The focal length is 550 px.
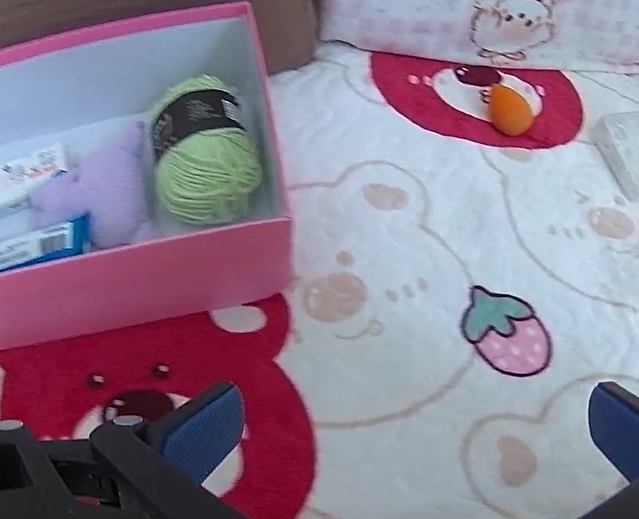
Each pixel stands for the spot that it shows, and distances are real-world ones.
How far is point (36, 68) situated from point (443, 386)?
0.403 m

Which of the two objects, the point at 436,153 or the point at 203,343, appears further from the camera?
the point at 436,153

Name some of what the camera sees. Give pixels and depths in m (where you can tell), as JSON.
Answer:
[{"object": "small white carton", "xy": [24, 175], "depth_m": 0.411}, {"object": "blue packet", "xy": [24, 252], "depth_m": 0.371}, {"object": "green yarn ball", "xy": [204, 167], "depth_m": 0.365}, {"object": "purple plush", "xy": [101, 189], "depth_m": 0.390}, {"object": "orange egg-shaped sponge", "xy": [510, 109], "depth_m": 0.474}, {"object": "clear plastic case", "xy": [637, 153]}]

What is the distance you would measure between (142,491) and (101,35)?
1.307ft

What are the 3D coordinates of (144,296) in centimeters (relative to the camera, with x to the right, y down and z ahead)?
(-11.6, 2.4, 34.6)

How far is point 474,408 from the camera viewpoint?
0.362 m

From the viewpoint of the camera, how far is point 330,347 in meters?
0.385

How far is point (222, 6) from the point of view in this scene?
1.271 ft

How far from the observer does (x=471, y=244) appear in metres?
0.428

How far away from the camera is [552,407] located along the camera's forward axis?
1.177 feet

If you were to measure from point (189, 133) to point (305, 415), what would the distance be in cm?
21.1

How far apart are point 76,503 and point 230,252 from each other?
0.260 meters

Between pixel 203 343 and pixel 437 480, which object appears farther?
pixel 203 343

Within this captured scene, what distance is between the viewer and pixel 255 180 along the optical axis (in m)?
0.385

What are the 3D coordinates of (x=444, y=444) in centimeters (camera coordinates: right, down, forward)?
(8.2, 12.5, 34.8)

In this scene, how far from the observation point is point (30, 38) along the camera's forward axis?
0.373 m

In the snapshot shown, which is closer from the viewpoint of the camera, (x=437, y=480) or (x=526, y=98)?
(x=437, y=480)

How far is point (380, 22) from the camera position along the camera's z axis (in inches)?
19.02
